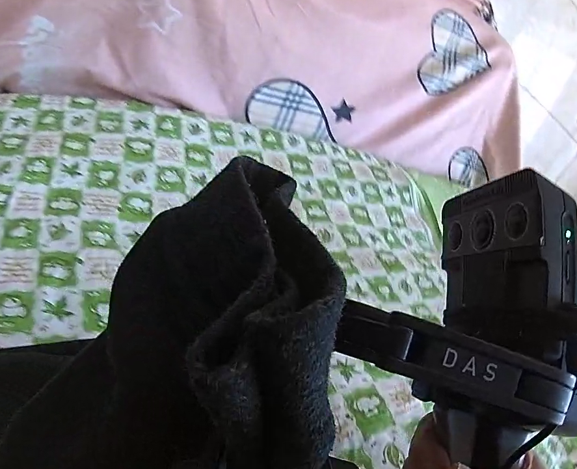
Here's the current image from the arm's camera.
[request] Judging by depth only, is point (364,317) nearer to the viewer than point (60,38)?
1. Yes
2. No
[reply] 1
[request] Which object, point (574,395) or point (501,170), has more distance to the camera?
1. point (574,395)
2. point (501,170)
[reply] 2
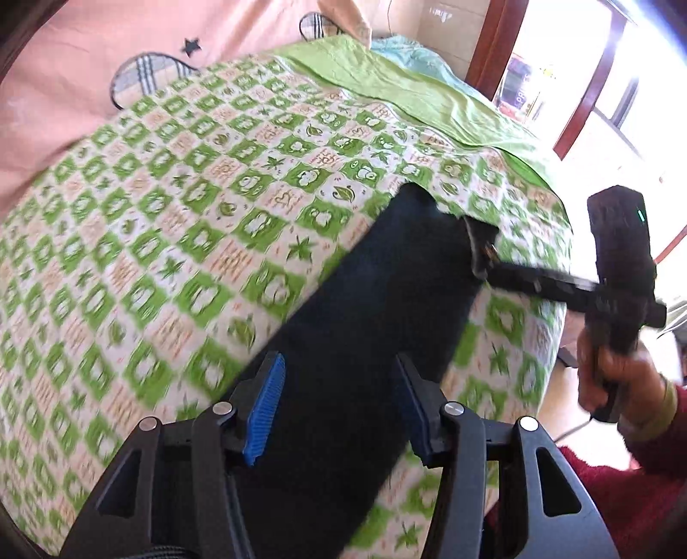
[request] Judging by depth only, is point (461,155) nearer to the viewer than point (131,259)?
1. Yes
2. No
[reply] 2
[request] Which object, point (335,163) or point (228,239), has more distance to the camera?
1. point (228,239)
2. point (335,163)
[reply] 2
